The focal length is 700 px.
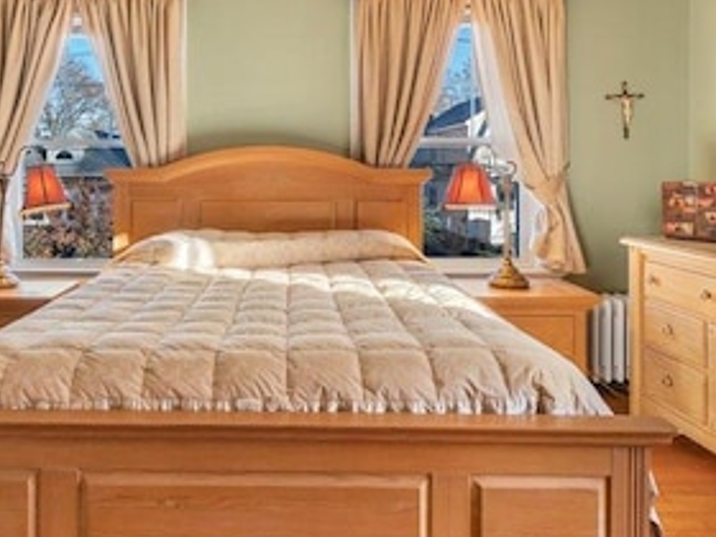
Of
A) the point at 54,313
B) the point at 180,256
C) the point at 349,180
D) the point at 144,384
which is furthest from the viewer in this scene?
the point at 349,180

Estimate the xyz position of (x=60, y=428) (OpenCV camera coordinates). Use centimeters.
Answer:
(-67, 35, 153)

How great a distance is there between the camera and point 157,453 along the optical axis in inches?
62.8

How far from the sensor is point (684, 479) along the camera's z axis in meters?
3.12

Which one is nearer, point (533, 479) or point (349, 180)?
point (533, 479)

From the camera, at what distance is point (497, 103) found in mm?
3936

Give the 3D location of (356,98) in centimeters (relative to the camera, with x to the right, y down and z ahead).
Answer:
(-2, -96, 384)

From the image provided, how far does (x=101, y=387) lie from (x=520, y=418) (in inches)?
37.7

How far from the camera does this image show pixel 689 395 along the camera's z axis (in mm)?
3293

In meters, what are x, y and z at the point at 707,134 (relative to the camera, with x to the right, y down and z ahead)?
(1.82, -0.74, 3.93)

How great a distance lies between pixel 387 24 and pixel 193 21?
1.08 meters

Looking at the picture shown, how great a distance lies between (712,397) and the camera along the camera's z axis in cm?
316

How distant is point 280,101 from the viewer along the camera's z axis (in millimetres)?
3811

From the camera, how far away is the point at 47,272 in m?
3.82

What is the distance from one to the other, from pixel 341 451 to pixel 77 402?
0.62 metres

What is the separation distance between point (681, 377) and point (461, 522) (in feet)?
6.66

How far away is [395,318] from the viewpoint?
2139 millimetres

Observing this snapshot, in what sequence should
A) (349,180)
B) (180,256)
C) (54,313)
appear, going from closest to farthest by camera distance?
(54,313), (180,256), (349,180)

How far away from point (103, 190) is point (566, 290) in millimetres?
2541

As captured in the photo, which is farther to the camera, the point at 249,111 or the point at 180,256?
the point at 249,111

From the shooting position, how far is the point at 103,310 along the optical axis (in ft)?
7.00

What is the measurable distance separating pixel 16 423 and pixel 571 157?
10.9 ft
